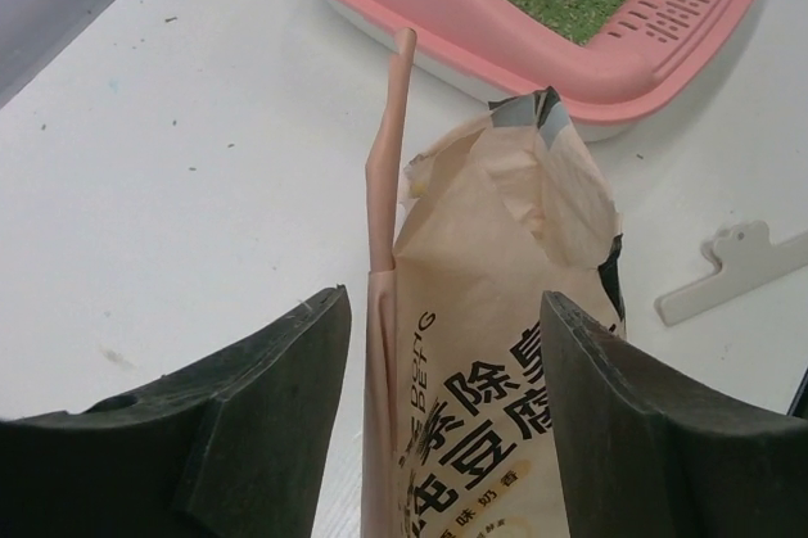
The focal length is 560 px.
Input: Which side of the frame, right or left, holds the white plastic clip?
A. left B. right
Output: B. right
Input: On which side of the white plastic clip, right or left as the camera sees it, should a brace go so it doesn't tip when the gripper pulls it sideways?
A. left B. right
Output: A. left
